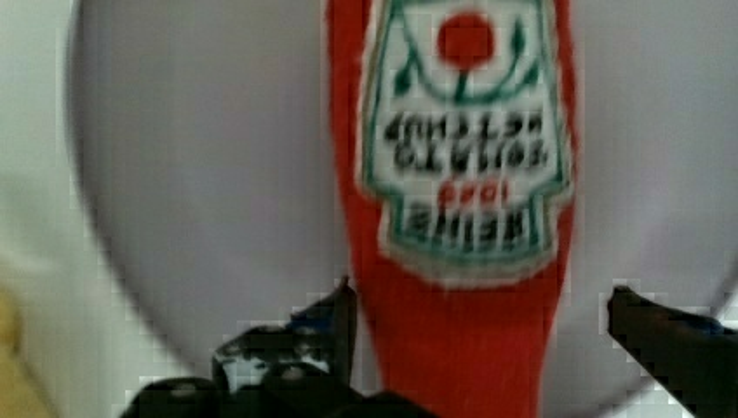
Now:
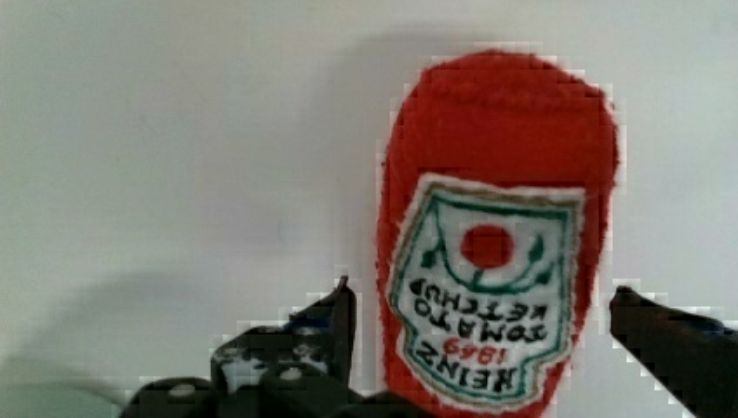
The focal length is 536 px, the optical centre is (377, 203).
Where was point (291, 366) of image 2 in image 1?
on the gripper
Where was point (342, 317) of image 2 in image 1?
on the gripper
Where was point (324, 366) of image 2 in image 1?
on the gripper
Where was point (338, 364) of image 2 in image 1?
on the gripper
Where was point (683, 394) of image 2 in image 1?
on the gripper
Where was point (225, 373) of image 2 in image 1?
on the gripper
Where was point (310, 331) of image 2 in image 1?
on the gripper
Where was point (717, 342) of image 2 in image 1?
on the gripper
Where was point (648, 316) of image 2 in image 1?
on the gripper
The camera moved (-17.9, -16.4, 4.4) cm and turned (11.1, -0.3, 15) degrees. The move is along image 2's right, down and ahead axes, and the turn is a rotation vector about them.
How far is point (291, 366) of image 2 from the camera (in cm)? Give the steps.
In image 1: it moves with the camera, so can't triangulate
Estimated depth ≈ 10.4 cm
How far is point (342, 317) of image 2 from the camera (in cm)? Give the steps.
In image 1: it moves with the camera, so can't triangulate
Estimated depth ≈ 13.3 cm
